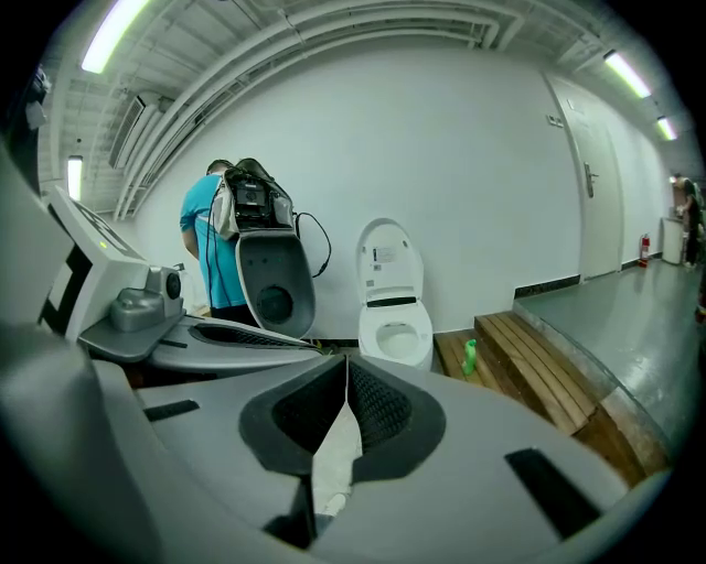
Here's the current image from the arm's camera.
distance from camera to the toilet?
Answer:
Estimated at 944 millimetres.
